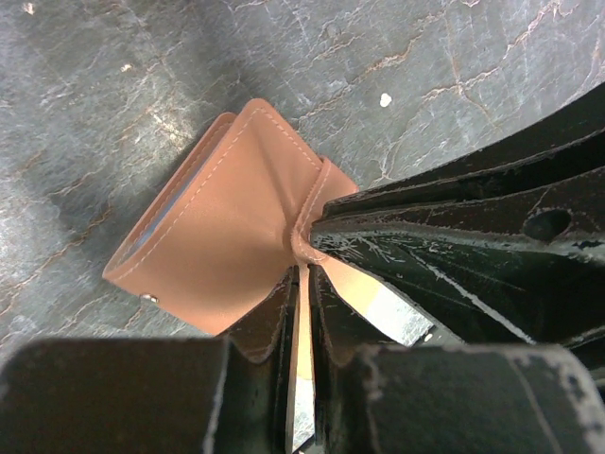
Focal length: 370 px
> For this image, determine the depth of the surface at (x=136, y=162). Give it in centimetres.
roughly 12.4 cm
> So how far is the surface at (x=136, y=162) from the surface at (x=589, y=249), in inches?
roughly 5.0 in
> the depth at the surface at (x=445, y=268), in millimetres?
roughly 113 mm
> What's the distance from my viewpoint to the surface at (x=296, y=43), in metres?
roughly 0.145 m
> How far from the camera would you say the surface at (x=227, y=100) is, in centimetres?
roughly 13.6 cm
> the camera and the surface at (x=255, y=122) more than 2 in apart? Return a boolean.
true
